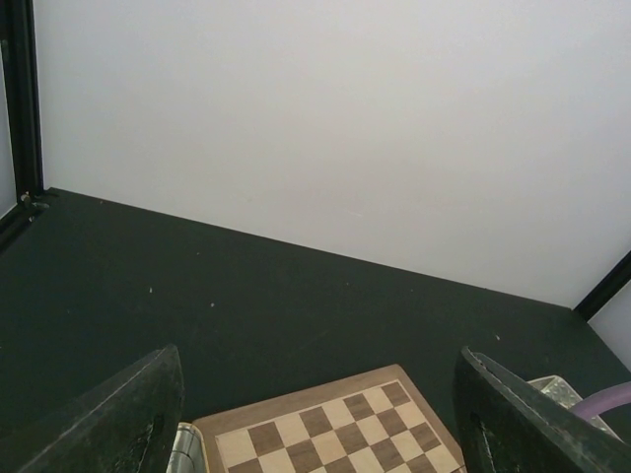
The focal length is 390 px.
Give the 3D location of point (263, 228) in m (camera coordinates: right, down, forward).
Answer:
(-0.103, -0.021, 0.750)

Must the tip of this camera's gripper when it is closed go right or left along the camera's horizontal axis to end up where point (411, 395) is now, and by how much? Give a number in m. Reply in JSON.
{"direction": "right", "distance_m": 0.122}

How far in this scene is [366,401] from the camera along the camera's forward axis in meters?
0.470

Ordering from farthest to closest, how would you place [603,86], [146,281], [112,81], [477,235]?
[477,235]
[603,86]
[112,81]
[146,281]

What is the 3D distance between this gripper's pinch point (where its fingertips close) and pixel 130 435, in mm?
43

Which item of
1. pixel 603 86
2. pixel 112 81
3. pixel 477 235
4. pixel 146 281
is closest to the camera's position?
pixel 146 281

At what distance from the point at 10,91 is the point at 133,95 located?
0.165 m

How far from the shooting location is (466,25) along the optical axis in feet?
1.857

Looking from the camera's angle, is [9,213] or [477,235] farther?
[477,235]

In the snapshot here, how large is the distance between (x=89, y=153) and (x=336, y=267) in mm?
468

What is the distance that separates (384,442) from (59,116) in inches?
26.08

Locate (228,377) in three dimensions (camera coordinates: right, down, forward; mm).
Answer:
(-106, 166, 460)

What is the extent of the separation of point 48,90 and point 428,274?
76.7cm

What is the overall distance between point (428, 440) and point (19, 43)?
740mm

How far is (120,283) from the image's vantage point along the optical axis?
0.525 meters

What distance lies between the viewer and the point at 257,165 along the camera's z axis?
2.213 feet

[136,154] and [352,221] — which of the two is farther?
[352,221]

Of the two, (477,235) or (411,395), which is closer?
(411,395)

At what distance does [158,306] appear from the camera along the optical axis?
513 mm

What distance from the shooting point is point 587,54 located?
0.602m

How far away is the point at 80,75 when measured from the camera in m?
0.571

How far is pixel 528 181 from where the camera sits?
73.1 cm

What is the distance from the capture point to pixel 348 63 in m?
0.588

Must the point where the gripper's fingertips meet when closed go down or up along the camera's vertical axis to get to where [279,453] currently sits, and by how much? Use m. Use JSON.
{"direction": "down", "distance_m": 0.181}

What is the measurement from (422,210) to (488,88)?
0.788ft

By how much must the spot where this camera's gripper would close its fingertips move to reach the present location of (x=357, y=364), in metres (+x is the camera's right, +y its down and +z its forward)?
(0.056, 0.143, 0.450)

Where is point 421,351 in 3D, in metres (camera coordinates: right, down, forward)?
(0.165, 0.178, 0.611)
